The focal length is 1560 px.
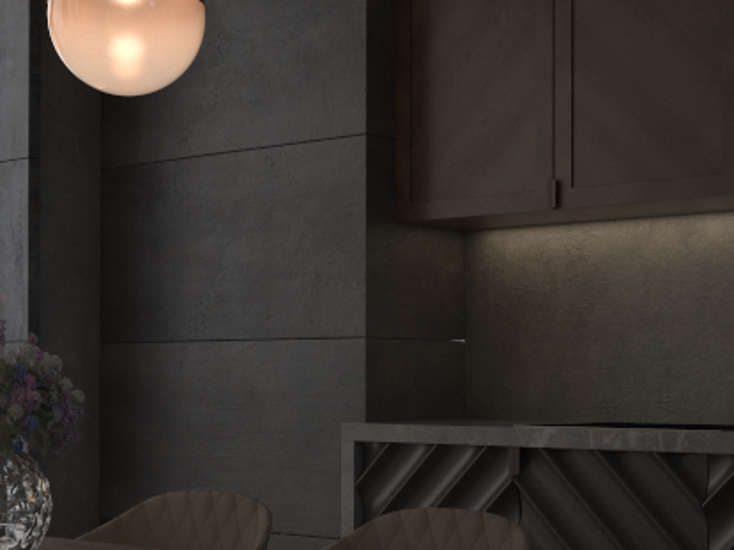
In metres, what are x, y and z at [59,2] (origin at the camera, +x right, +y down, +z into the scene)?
(-0.46, -0.40, 2.33)

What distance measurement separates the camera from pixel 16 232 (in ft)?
16.9

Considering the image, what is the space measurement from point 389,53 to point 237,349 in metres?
1.04

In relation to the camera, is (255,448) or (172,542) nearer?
(172,542)

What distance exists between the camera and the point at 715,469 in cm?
377

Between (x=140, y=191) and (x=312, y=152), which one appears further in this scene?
(x=140, y=191)

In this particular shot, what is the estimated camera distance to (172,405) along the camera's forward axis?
512 centimetres

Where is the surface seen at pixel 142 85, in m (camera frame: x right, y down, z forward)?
(-0.34, -0.28, 2.37)

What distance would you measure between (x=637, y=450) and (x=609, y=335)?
0.80 meters

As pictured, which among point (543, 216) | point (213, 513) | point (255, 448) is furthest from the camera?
point (255, 448)

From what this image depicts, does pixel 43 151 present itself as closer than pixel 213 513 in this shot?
No

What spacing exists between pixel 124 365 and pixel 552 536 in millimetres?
1831

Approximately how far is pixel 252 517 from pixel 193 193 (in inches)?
79.6

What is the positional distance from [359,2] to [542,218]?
838mm

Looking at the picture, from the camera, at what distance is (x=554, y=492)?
4.06 m

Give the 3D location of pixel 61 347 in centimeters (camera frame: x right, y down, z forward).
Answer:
(-103, 24, 523)

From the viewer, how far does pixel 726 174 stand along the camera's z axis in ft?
13.2

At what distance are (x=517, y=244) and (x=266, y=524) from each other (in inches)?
74.5

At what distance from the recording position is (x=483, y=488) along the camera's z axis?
4.21 metres

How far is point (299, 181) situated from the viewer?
4.80m

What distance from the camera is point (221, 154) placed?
5026mm

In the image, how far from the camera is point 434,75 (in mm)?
4674

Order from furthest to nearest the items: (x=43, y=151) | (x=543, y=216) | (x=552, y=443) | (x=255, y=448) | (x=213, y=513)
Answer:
(x=43, y=151), (x=255, y=448), (x=543, y=216), (x=552, y=443), (x=213, y=513)
